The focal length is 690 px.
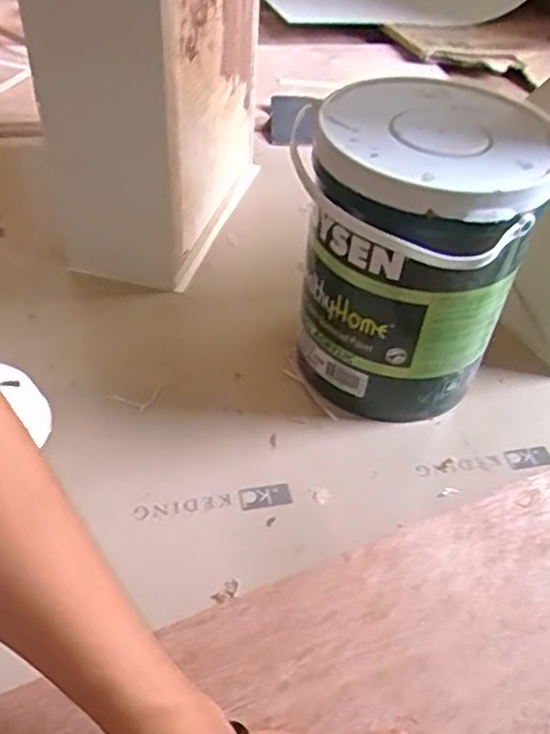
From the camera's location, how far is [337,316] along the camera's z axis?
1.722ft

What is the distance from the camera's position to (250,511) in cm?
50.3

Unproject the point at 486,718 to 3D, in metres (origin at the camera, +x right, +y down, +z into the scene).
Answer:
(0.116, 0.192, 0.368)

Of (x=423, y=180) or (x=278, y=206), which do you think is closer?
(x=423, y=180)

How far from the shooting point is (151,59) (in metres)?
0.536

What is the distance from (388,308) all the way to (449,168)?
102 mm

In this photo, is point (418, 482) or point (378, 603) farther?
point (418, 482)

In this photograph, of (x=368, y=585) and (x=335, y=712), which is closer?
(x=335, y=712)

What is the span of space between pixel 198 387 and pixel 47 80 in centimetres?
27.2

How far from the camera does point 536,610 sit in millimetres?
414

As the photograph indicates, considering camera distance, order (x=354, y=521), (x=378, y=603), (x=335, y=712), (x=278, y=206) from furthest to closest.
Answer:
(x=278, y=206), (x=354, y=521), (x=378, y=603), (x=335, y=712)

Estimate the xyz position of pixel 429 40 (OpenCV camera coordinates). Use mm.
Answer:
(238, -501, 1089)

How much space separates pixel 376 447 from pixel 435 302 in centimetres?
13.7

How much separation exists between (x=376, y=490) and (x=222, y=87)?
0.417 m

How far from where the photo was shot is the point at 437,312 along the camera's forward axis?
486 millimetres

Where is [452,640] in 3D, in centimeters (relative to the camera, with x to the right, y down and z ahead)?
(10.4, 16.1, 39.9)

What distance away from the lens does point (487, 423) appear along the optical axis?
0.574 meters

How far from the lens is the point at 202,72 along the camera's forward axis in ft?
2.038

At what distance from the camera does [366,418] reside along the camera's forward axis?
571 mm

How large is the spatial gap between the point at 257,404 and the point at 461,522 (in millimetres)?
199

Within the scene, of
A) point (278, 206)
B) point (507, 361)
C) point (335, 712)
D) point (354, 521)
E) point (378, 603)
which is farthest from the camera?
point (278, 206)

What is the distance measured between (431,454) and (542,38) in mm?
845

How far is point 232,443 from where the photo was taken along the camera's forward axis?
548 millimetres
